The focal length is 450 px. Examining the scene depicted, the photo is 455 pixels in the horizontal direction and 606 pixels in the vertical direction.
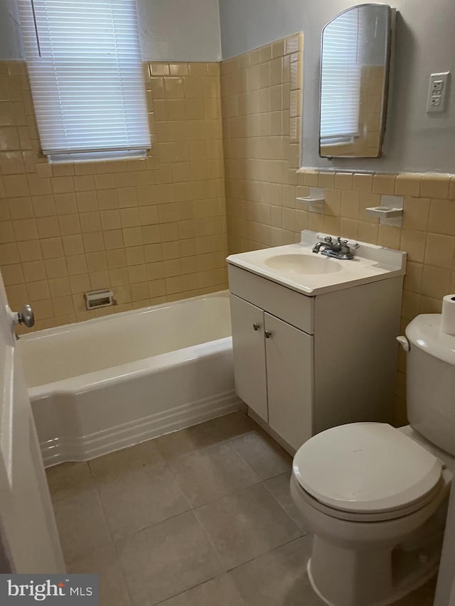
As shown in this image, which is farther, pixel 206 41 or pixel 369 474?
pixel 206 41

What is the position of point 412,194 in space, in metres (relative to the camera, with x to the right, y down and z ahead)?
(0.66, -0.39, 1.61)

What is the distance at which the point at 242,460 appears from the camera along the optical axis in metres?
2.01

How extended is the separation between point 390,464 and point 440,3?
1417 mm

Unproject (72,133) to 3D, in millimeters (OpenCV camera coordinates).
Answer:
(-831, -906, 2426)

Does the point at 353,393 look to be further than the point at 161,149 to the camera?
No

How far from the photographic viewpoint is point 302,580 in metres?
1.47

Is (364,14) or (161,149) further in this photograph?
(161,149)

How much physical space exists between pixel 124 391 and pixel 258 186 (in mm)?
1334

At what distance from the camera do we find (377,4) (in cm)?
159

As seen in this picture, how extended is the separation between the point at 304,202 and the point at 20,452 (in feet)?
5.40

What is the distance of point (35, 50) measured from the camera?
2.26 metres

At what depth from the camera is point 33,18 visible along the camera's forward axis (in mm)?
2221

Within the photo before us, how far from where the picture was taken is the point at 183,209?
111 inches

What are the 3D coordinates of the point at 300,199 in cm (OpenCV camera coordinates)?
(34, -48, 211)

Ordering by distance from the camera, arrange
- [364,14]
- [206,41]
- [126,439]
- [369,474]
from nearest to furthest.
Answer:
[369,474] < [364,14] < [126,439] < [206,41]

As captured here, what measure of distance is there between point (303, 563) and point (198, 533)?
0.39 m

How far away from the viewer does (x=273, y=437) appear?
84.2 inches

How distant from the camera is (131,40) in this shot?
8.02 ft

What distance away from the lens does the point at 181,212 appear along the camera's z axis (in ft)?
9.29

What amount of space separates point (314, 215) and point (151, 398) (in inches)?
45.9

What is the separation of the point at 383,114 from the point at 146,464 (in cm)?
173

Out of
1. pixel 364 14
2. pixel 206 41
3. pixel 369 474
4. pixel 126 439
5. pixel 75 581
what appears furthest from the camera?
pixel 206 41
